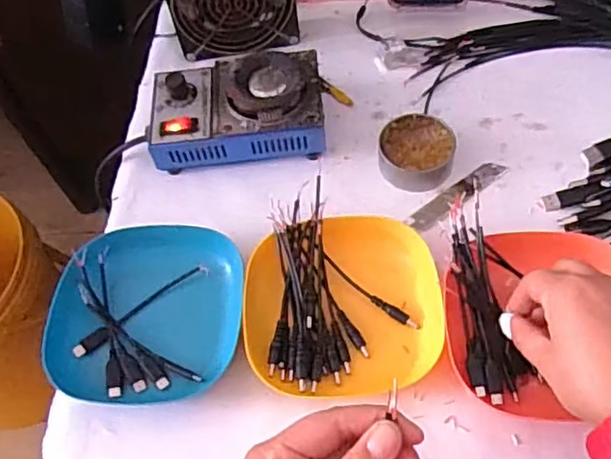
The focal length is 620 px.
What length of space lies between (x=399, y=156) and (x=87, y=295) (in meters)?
0.28

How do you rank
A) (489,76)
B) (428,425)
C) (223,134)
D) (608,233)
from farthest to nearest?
1. (489,76)
2. (223,134)
3. (608,233)
4. (428,425)

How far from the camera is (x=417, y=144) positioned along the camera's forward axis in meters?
0.54

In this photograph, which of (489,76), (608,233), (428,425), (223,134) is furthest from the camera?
(489,76)

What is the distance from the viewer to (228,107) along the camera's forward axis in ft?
1.77

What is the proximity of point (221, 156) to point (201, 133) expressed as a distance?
27 mm

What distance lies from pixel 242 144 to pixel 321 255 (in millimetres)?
128

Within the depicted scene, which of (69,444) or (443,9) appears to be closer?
(69,444)

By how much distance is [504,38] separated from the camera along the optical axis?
0.61 m

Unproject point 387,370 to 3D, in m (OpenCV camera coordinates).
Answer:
(0.059, 0.100, 0.440)

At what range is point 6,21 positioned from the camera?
84.3 centimetres

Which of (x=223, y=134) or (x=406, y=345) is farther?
(x=223, y=134)

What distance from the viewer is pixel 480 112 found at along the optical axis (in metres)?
0.57

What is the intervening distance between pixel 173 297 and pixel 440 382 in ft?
0.69

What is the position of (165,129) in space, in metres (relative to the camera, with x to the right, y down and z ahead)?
(-0.118, -0.085, 0.533)

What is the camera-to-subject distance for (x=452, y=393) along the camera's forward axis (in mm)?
426

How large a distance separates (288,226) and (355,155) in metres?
0.12

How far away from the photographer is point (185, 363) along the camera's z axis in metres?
0.46

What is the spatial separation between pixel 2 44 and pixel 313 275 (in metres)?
0.66

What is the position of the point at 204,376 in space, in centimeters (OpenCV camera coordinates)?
(-7.2, 10.5, 44.6)

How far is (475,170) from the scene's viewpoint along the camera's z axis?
1.732 feet

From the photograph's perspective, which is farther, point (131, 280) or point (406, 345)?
point (131, 280)

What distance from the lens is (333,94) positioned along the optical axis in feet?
1.93
